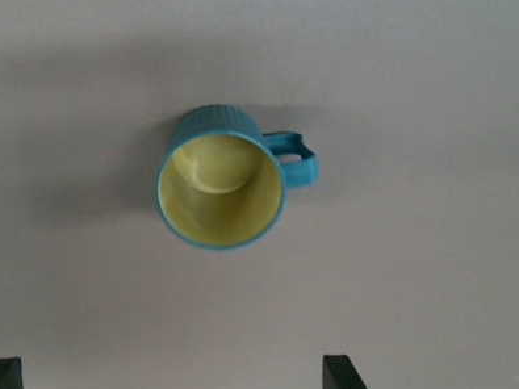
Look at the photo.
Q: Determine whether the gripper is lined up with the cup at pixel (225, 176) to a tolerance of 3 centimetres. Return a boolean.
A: False
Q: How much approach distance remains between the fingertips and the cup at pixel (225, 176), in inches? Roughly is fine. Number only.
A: 10
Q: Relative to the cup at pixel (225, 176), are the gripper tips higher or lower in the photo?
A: Lower
